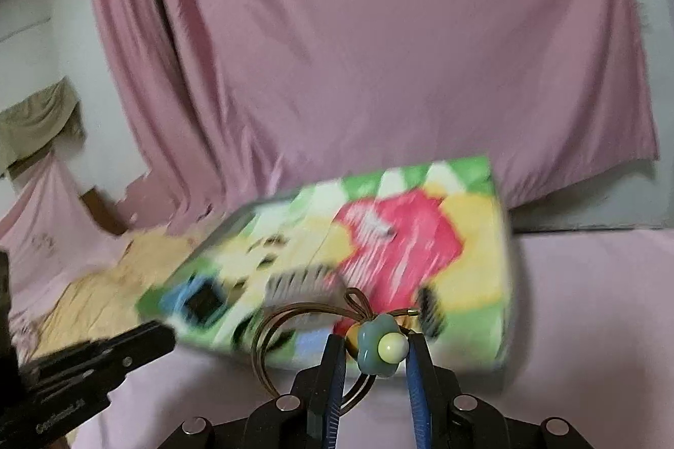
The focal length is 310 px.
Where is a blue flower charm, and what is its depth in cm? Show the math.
Pixel: (382, 342)
Edge pixels: (357, 344), (408, 345)
Size in the image = √((408 − 357)² + (345 − 344)²) = 51 px
Real size ≈ 2.0 cm
Depth = focal length × real size / size in the image = 310 × 2.0 / 51 = 12.2 cm
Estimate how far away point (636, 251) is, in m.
0.197
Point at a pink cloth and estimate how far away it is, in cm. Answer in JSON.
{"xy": [333, 49], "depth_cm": 77.0}
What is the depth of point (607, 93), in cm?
62.7
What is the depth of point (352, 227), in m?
0.342
